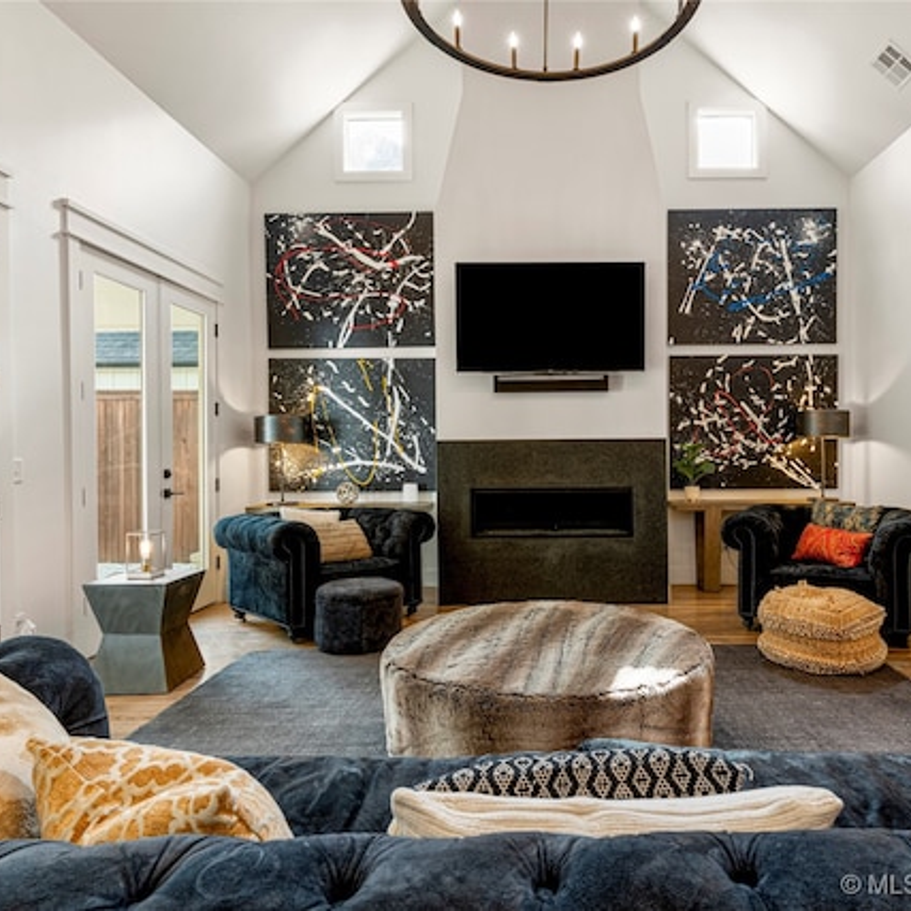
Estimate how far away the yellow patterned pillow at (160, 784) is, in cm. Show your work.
Opposite edges: (33, 798), (270, 793)
Actual size ≈ 30.2 cm
Size in the image = √((270 - 33)² + (798 - 793)²) = 237 px
Focal length ≈ 720 px
Depth = focal length × actual size / size in the image = 720 × 30.2 / 237 = 91.7 cm
